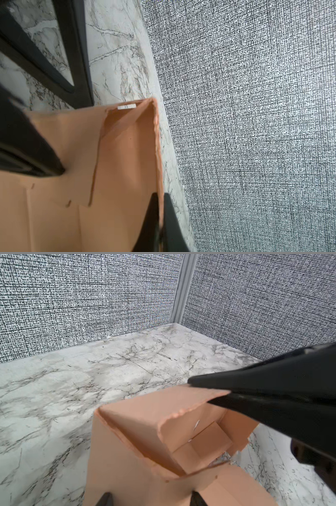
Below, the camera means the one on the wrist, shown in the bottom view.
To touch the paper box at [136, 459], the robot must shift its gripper 0.5cm to the left, 3.9cm up and 0.9cm back.
